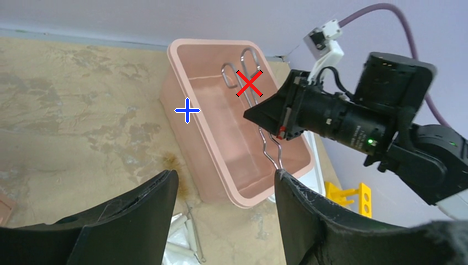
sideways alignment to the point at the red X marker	3.4 centimetres right
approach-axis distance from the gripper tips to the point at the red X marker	35.9 centimetres
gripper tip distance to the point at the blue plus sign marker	24.7 centimetres
